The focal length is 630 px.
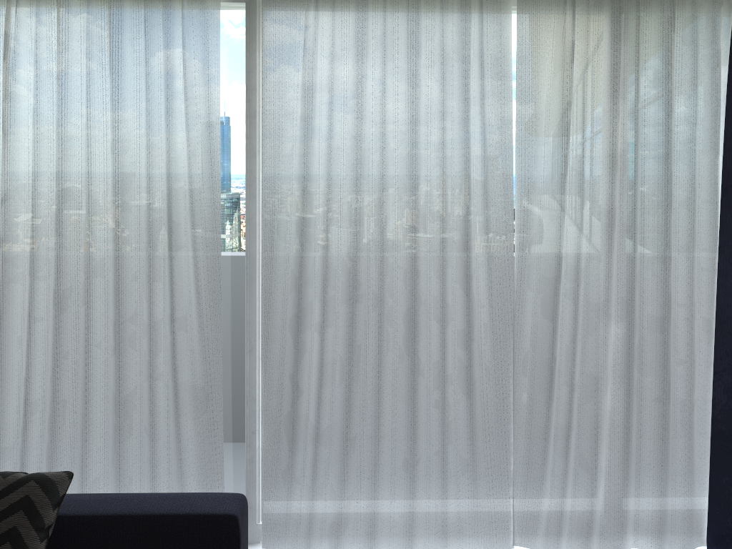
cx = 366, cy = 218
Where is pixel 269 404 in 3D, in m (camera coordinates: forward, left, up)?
(2.78, 0.42, -0.82)

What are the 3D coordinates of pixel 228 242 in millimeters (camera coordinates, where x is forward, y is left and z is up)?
(2912, 635, -113)

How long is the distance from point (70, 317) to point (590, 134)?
2452 millimetres

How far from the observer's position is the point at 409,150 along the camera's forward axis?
8.96 feet

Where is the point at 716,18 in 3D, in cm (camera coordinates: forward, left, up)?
(276, -154, 88)

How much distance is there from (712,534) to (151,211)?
2.92 m

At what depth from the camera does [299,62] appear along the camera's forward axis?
278 cm

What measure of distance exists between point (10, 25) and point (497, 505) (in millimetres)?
2999

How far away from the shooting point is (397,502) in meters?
2.82

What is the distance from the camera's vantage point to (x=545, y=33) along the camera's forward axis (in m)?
2.79

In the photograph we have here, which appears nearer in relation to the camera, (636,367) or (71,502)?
(71,502)

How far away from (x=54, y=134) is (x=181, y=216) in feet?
2.22

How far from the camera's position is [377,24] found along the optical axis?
9.10ft

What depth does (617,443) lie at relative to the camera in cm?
283

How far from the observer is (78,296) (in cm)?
281

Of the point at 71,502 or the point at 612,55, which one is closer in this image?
the point at 71,502

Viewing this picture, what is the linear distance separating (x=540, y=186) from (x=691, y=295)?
0.83m

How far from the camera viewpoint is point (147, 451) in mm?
2816

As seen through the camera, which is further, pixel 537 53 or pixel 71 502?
pixel 537 53

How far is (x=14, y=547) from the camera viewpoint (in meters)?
2.00

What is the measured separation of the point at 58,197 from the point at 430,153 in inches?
64.3
